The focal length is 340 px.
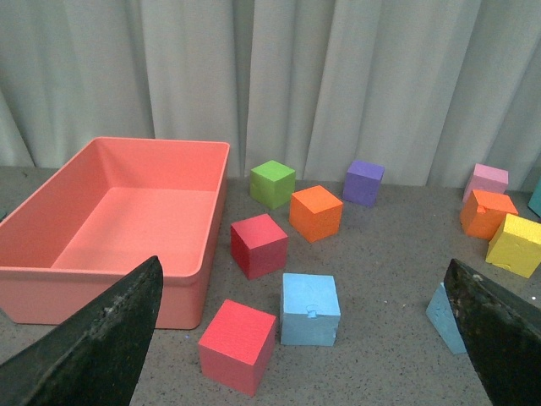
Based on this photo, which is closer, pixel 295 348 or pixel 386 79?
pixel 295 348

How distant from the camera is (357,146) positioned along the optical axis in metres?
0.695

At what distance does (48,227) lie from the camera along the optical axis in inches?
18.16

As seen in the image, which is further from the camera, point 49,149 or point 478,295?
point 49,149

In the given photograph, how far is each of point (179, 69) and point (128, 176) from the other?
21.9cm

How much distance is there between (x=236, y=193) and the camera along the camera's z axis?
2.169 feet

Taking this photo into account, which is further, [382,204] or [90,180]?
[382,204]

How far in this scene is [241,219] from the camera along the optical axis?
0.593m

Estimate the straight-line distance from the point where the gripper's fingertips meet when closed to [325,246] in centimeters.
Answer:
45.0

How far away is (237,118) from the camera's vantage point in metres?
0.663

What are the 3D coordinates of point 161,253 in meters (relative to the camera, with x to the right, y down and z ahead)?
(-0.163, 0.068, 0.508)

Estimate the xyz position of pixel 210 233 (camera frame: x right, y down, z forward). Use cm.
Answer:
(-7.1, 3.1, 40.1)

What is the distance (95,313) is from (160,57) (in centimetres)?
61.9

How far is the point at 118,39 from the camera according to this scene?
57.9cm

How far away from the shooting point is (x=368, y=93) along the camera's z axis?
632mm

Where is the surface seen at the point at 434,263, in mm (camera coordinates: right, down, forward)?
(257, 87, 523)

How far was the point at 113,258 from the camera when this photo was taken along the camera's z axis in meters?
0.493

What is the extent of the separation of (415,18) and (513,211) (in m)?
0.351

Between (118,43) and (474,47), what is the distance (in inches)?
24.52

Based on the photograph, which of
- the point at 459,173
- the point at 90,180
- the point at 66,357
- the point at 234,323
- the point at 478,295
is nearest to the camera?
the point at 66,357

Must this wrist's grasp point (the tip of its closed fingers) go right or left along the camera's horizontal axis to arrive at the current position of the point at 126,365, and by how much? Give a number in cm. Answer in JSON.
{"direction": "left", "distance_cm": 4.4}

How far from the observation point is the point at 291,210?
571 mm

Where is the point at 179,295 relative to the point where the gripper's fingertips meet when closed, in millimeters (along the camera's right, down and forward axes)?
(-105, 73, 251)

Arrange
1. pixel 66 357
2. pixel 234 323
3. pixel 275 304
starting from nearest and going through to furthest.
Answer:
pixel 66 357
pixel 234 323
pixel 275 304

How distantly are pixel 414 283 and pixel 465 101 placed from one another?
37.9cm

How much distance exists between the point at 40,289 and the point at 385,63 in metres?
0.613

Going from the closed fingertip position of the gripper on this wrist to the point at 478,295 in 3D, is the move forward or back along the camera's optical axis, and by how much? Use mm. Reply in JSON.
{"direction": "back", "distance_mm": 18}
